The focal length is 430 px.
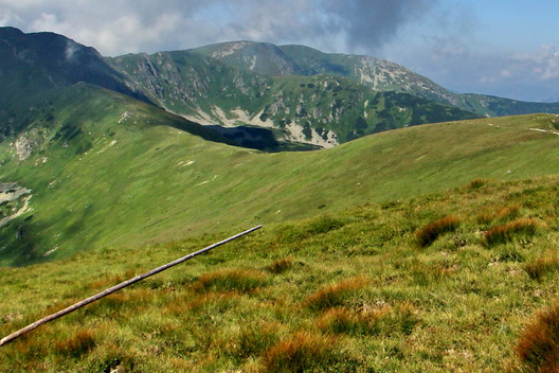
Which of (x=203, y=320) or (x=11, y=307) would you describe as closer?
(x=203, y=320)

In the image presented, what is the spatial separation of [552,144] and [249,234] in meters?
51.9

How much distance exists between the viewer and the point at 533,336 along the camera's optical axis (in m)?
6.05

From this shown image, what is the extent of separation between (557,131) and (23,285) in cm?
7828

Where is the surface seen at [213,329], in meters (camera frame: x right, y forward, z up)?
(-1.28, 9.51, -2.93)

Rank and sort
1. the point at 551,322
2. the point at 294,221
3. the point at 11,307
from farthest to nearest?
1. the point at 294,221
2. the point at 11,307
3. the point at 551,322

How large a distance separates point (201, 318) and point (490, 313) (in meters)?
6.24

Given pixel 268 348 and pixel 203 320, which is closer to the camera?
pixel 268 348

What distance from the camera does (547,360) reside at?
553 centimetres

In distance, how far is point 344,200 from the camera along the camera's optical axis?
6357cm

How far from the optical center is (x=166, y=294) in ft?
43.4

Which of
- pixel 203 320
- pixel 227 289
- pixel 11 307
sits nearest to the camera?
pixel 203 320

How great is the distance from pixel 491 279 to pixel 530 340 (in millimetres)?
3877

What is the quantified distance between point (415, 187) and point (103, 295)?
52.9 metres

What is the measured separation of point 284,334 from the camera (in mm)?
8287

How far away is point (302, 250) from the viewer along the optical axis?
711 inches

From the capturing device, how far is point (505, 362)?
239 inches

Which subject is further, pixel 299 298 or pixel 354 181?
pixel 354 181

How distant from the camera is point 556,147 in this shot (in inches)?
2123

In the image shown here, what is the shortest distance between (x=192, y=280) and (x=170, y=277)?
1.30 meters

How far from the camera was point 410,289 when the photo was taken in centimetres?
1001

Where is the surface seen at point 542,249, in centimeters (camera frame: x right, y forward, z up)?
(689, 1051, -168)

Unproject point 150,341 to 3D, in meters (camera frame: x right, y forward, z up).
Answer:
(-2.49, 9.45, -3.09)
